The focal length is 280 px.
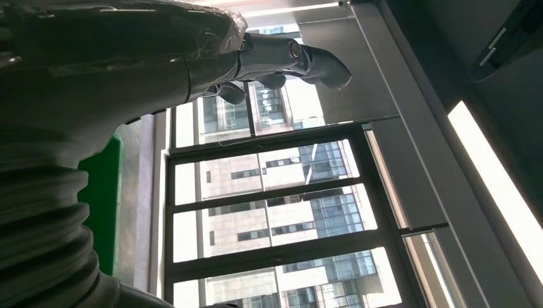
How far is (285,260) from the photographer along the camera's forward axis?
2387mm

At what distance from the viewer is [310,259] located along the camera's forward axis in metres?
2.382
